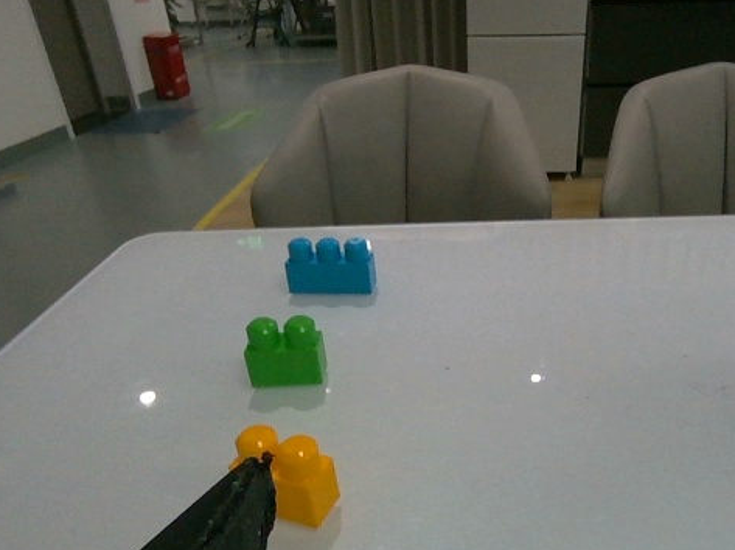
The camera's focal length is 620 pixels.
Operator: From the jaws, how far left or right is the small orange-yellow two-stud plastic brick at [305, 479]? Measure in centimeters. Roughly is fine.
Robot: 10 to the left
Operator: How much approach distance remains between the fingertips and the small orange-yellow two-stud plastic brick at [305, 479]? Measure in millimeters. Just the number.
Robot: 215
